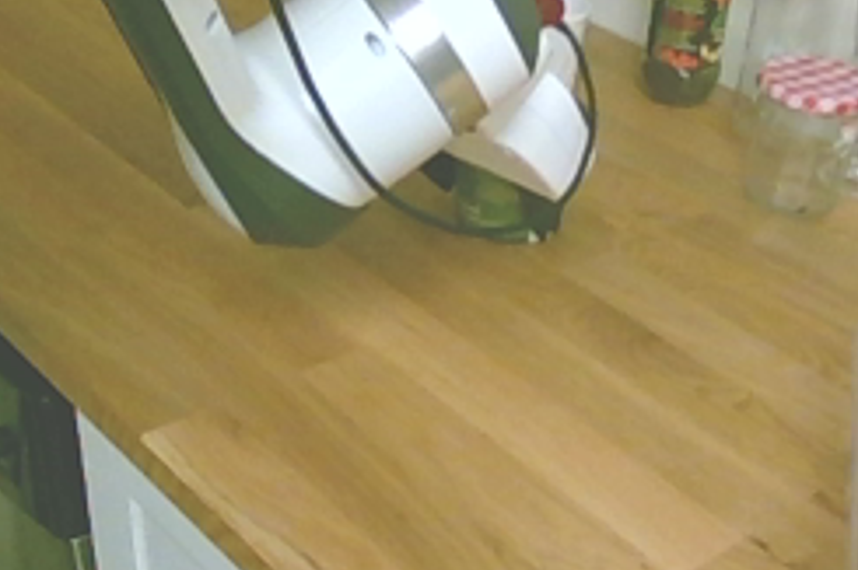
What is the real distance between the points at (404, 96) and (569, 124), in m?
0.138
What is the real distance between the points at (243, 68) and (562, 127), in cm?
20.2
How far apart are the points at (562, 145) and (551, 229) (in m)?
0.139
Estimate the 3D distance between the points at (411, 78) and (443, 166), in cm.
27.3
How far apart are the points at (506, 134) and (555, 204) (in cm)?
14.3
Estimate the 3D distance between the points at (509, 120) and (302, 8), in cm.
14.9
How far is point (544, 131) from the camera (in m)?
0.746
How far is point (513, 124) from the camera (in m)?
0.739
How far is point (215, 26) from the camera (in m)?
0.622
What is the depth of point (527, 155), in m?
0.745
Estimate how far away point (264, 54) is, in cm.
61.0
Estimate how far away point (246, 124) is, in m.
0.624
